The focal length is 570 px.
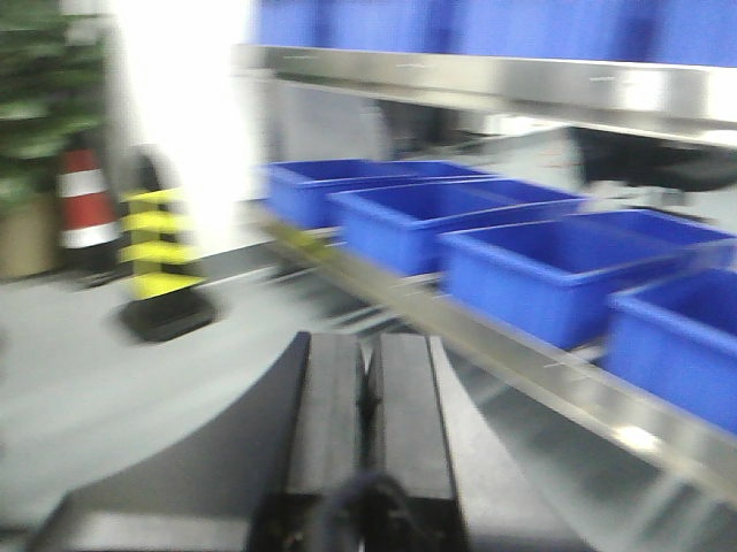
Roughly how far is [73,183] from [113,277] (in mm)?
395

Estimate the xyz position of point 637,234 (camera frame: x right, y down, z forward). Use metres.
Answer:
(0.807, -0.048, 1.638)

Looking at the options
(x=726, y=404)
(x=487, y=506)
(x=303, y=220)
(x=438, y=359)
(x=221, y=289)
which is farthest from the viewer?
(x=221, y=289)

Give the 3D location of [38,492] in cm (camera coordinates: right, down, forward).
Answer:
(-72.0, 55.2, 130.4)

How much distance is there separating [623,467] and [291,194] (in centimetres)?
117.2

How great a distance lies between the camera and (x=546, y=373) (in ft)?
3.848

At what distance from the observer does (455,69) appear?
1.173 meters

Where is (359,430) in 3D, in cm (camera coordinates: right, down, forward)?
(0.1, 2.9, 9.3)

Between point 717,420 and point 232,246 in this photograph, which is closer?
point 717,420

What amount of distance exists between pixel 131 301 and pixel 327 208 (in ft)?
2.941

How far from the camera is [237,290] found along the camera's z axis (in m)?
2.270

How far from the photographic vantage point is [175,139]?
7.300ft

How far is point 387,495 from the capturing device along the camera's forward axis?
0.078 meters

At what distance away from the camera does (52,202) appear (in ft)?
7.511

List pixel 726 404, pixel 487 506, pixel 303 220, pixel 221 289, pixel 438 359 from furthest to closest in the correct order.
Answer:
pixel 221 289, pixel 303 220, pixel 726 404, pixel 438 359, pixel 487 506

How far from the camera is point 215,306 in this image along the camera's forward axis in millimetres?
2079

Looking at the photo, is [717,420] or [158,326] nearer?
[717,420]

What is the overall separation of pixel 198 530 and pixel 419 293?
1380mm

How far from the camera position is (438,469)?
82 mm

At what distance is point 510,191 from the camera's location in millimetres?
2114

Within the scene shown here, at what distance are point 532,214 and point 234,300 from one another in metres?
1.137

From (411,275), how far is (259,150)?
1077mm

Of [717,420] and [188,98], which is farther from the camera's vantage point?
[188,98]
